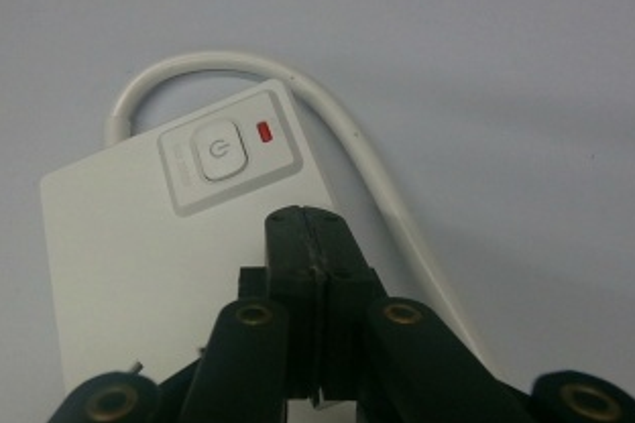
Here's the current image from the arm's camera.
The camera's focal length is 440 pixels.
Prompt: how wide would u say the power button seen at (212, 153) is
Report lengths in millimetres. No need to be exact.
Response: about 13 mm

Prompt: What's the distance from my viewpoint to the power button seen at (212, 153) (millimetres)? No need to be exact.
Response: about 125 mm

